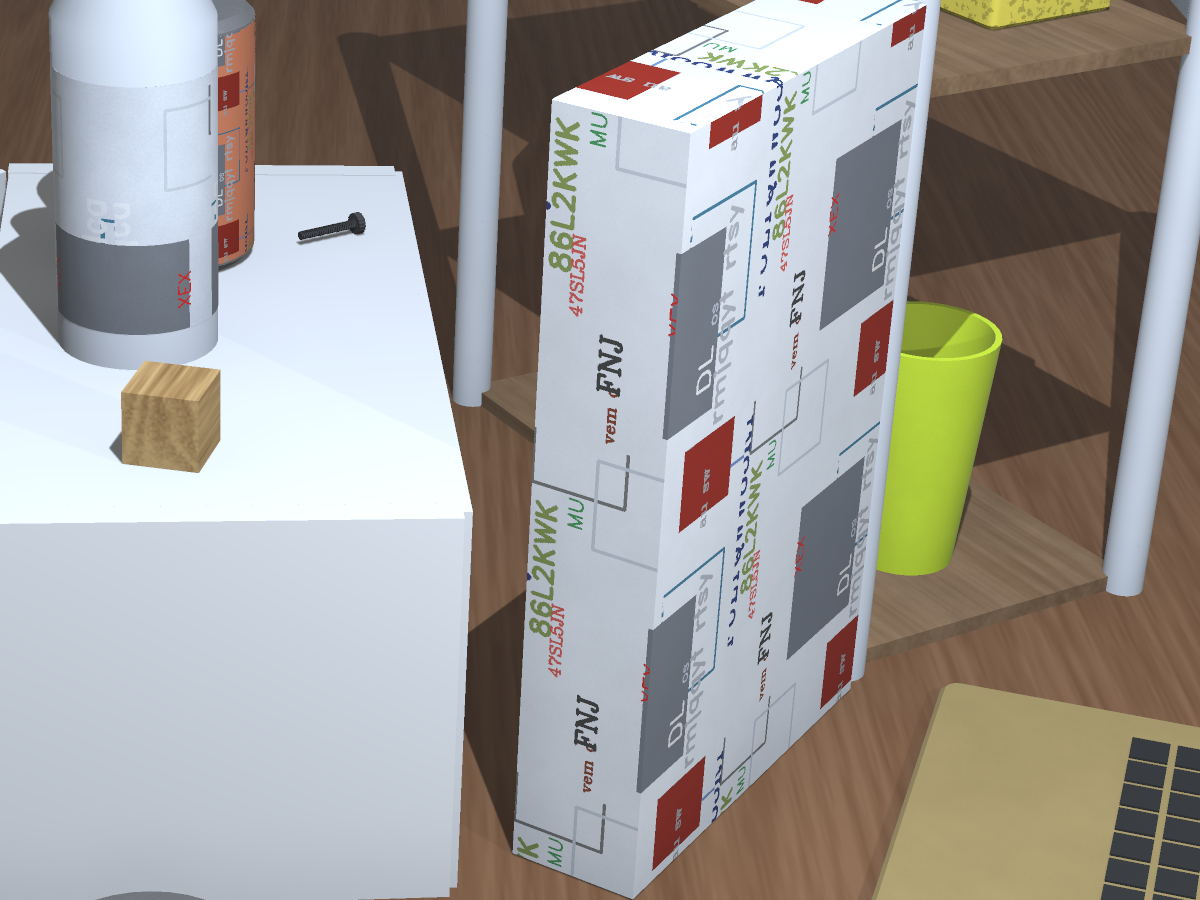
Please tell me the depth of the bolt seen at x=352, y=224 as seen from the camera. (in cm)
Answer:
122.8
Is the cup seen at x=934, y=433 more distant from the camera than 84 cm? Write 1 for yes and 0 for no.
Answer:
1
If I drew a straight line from the surface at x=660, y=821 to the cup seen at x=934, y=433, how long would it be (cm)?
Answer:
27.7
Distance of the block seen at x=171, y=416 from the lens (cm)?
Answer:
100.4
What is the distance between the camera and the box seen at x=706, y=419 (cm)?
Answer:
100.5
Compare the depth of the surface at x=935, y=397 and the surface at x=122, y=316; which is closer to the camera?
Answer:
surface at x=122, y=316
Work out how far the surface at x=524, y=535 is from the camera's viewpoint. (in cm)
Answer:
133.2
How much distance separates the camera from the surface at x=437, y=588 (cm)?
Answer:
100.2
